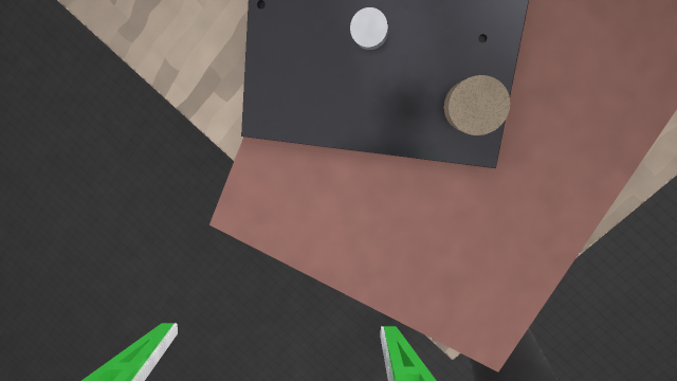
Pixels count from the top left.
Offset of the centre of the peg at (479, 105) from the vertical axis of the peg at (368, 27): 84 millimetres
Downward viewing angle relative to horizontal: 75 deg
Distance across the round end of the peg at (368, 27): 24 millimetres
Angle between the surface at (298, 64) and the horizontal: 0 deg
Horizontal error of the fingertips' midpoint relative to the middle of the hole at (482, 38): 158 millimetres
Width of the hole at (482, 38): 5 millimetres
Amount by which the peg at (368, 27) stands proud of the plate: 13 millimetres
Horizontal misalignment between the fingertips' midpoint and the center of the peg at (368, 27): 136 millimetres
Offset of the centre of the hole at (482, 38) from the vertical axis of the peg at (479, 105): 43 millimetres
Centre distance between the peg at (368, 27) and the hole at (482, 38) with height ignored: 73 millimetres
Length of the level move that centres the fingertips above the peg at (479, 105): 123 millimetres
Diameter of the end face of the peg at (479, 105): 35 millimetres
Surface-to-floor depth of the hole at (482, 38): 7 millimetres
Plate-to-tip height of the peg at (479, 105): 31 millimetres
